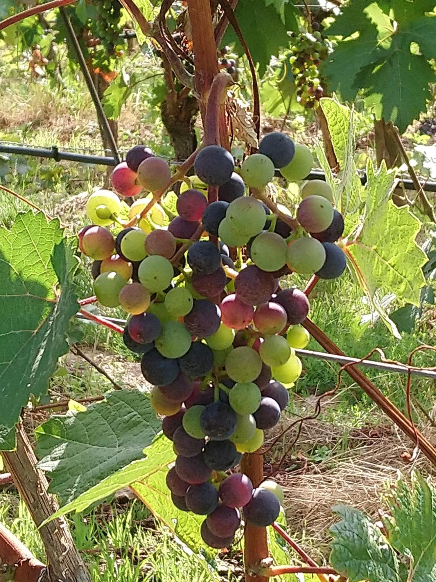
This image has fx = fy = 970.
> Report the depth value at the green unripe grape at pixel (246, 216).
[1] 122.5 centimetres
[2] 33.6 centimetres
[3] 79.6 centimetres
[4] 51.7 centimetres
[2]
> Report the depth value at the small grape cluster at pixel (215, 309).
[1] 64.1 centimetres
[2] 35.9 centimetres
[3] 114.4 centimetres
[2]
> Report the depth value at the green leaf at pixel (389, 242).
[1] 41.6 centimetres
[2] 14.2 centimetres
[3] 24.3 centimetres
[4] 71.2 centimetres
[1]
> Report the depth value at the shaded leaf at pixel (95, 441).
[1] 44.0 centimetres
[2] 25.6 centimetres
[1]
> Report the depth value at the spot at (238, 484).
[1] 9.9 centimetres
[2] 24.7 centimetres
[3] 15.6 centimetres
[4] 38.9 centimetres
[4]
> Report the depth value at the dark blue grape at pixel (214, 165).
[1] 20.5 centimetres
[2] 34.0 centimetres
[2]
